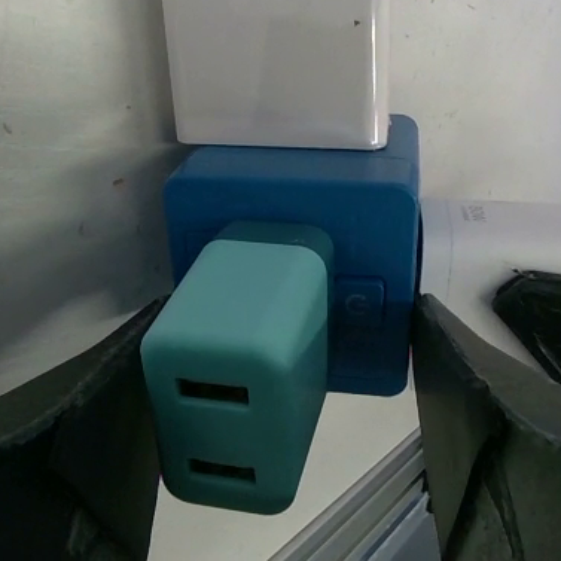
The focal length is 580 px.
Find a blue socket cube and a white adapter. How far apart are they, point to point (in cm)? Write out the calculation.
Blue socket cube: at (292, 197), depth ≈ 12.8 cm
White adapter: at (274, 23), depth ≈ 13.3 cm
Gap in the image plane ≈ 4.0 cm
Depth gap = 13.3 − 12.8 = 0.5 cm
Total distance = √(gap in the image plane² + depth gap²) = √(4.0² + 0.5²) = 4.0 cm
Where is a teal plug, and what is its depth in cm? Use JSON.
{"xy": [240, 383], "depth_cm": 9.8}
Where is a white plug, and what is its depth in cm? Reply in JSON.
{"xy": [523, 241], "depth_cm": 14.9}
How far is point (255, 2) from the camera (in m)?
0.13
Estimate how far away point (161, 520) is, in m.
0.20
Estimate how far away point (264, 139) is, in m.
0.14
